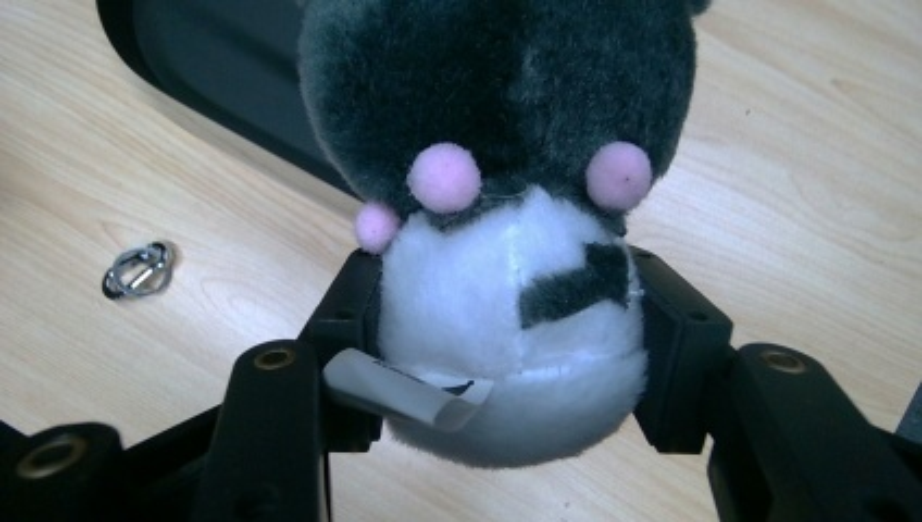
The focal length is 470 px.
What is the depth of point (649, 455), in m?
0.275
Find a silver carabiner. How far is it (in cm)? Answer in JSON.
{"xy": [140, 277], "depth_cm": 29.1}
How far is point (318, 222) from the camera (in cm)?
29.2
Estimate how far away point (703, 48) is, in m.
0.285
